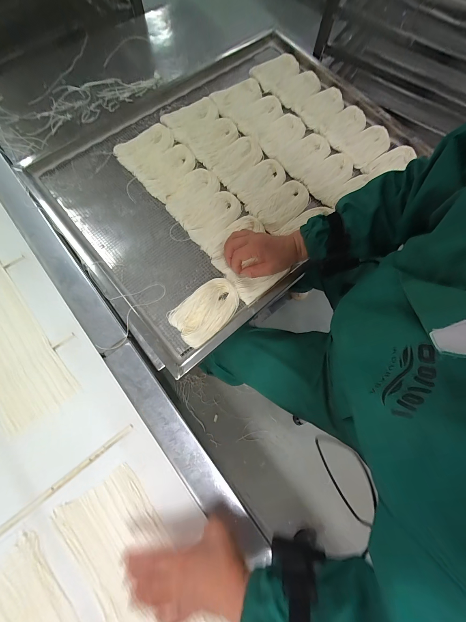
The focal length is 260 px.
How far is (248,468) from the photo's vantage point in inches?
41.18

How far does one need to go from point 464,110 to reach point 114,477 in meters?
2.516

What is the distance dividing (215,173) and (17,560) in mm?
790

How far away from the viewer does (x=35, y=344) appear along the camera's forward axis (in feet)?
1.539

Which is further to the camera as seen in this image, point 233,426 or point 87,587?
point 233,426

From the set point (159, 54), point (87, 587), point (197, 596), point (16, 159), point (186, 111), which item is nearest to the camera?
point (197, 596)

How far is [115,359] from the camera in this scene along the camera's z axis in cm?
47.5

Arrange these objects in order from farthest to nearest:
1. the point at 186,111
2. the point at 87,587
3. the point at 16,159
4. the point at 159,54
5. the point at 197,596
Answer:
1. the point at 159,54
2. the point at 186,111
3. the point at 16,159
4. the point at 87,587
5. the point at 197,596

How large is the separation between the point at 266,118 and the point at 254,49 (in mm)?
304

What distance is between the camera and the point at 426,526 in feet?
0.556

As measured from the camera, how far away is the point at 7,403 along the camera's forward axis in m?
0.446

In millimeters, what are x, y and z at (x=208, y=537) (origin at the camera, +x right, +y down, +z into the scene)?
(-33, 308, 346)

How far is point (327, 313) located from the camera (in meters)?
1.201

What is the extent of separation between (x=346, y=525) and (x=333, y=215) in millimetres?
1124

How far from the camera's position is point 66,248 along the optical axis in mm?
538

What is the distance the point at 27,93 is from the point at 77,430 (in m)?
1.250

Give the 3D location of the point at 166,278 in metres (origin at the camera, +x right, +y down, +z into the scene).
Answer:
(-0.139, -0.067, 0.539)

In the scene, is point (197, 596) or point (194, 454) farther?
point (194, 454)

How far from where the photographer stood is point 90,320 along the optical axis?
488mm

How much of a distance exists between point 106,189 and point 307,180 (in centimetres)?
47.1

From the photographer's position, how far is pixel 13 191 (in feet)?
1.829

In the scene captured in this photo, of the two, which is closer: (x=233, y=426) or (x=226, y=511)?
(x=226, y=511)

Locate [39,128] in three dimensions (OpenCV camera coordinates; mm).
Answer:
(-481, -452, 644)
